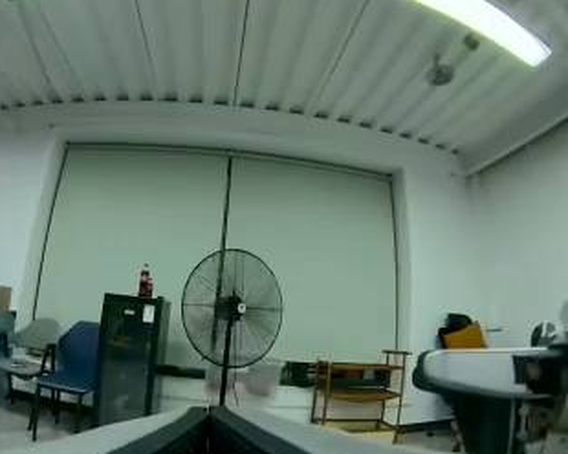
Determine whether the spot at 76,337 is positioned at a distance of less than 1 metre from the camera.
no
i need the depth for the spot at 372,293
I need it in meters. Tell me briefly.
The depth is 2.74 metres.
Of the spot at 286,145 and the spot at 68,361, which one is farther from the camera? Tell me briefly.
The spot at 286,145 lies farther out.
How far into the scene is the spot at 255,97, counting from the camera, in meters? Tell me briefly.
About 2.57 metres.
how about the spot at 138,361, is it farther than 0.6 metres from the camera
yes
